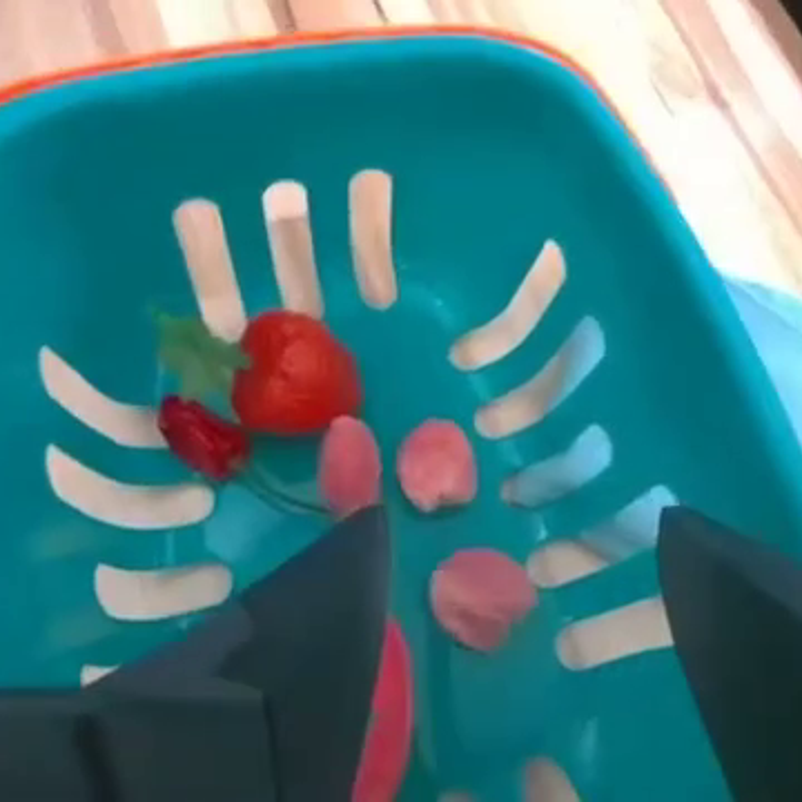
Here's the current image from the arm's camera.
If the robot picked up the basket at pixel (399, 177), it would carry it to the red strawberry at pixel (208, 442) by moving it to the left in the frame.
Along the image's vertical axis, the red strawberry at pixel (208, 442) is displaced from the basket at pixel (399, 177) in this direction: down.
